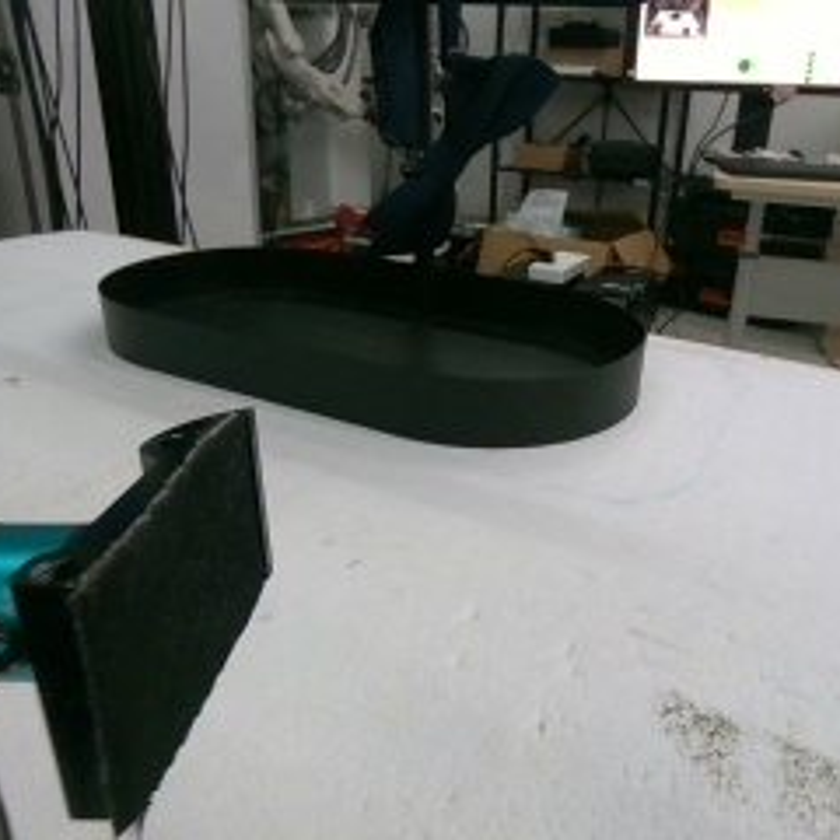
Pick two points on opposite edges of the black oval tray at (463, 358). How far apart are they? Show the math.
Physical span ≈ 25.8 cm
Edge pixels: (103, 303), (640, 386)
Span in the image = √((640 − 103)² + (386 − 303)²) = 543 px
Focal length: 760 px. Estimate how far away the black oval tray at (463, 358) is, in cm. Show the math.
Depth = focal length × physical span / span in the image = 760 × 25.8 / 543 = 36.1 cm
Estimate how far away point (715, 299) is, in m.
2.90
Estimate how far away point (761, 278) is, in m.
1.86
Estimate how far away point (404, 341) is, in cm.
42.2
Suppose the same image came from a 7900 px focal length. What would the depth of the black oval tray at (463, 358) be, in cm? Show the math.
Depth = focal length × physical span / span in the image = 7900 × 25.8 / 543 = 375.4 cm
